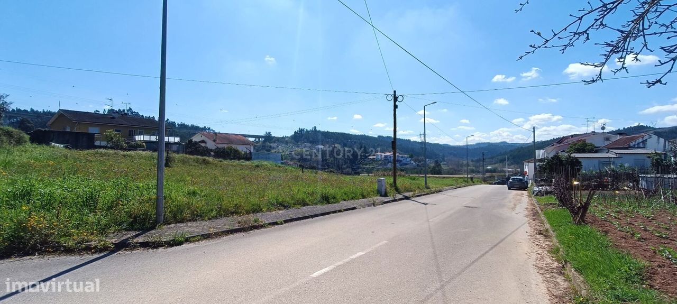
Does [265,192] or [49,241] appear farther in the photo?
[265,192]

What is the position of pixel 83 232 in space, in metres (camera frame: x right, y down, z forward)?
(-5.22, 1.64, 6.57)

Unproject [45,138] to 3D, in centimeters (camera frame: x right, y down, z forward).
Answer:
(-2821, -132, 3091)

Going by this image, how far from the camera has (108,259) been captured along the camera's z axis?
575cm

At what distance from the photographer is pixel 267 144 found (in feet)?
252

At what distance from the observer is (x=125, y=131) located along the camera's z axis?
44.0 m

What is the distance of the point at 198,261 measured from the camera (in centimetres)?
570

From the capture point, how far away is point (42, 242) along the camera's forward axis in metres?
5.98

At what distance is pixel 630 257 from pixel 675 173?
12893 millimetres

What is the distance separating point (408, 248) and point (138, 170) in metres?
16.1

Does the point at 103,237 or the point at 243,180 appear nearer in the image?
the point at 103,237

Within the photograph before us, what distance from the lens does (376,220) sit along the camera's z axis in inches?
436

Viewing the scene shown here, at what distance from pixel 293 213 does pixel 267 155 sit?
5206 centimetres

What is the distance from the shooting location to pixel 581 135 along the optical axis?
6769cm

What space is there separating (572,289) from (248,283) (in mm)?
4894

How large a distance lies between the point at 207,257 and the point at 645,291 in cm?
668

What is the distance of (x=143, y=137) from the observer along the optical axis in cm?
4384

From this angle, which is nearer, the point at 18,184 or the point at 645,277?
the point at 645,277

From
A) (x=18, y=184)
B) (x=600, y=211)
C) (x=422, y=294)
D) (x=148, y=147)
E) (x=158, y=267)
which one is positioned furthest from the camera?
(x=148, y=147)

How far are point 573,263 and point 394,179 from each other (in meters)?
17.6

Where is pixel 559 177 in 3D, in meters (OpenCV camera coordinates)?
(8.63, 0.99, 12.56)

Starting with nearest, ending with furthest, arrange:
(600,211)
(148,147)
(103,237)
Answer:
1. (103,237)
2. (600,211)
3. (148,147)

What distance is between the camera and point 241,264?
18.2 feet
